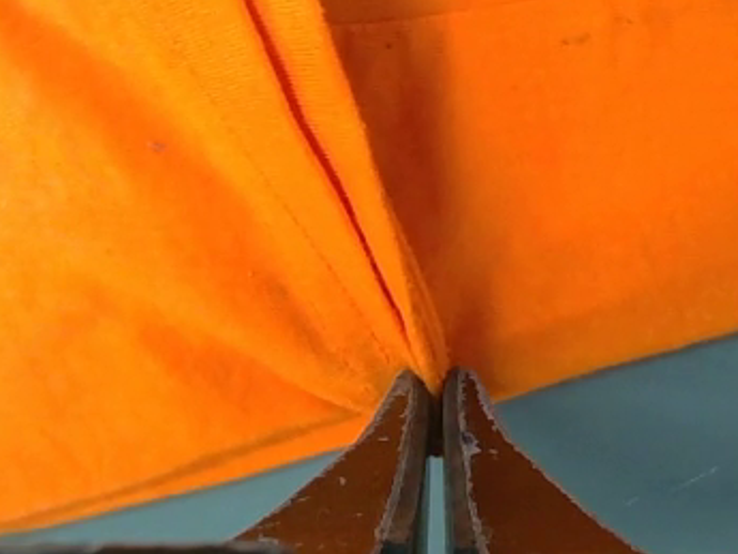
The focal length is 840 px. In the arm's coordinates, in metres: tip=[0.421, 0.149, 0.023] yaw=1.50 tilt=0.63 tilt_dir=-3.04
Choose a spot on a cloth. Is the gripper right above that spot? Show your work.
Cloth: pixel (97, 80)
Spot straight below the gripper: (444, 377)
Offset right in the picture ≈ -0.065 m
Offset up in the picture ≈ 0.053 m
Picture right, in the arm's axes = (cos(yaw), sin(yaw)) = (cos(1.50), sin(1.50)) = (0.071, 0.997)
Picture up, in the arm's axes = (-sin(yaw), cos(yaw)) = (-0.997, 0.071)
Move = offset right × picture right + offset up × picture up = -0.065 × (0.071, 0.997) + 0.053 × (-0.997, 0.071) = (-0.057, -0.061) m
Target = tip + move = (0.421, 0.149) + (-0.057, -0.061) = (0.364, 0.088) m
Distance to move = √((-0.057)² + (-0.061)²) = 0.083 m
Lined up (within 0.02 m)? 0.083 ≥ 0.02, so no
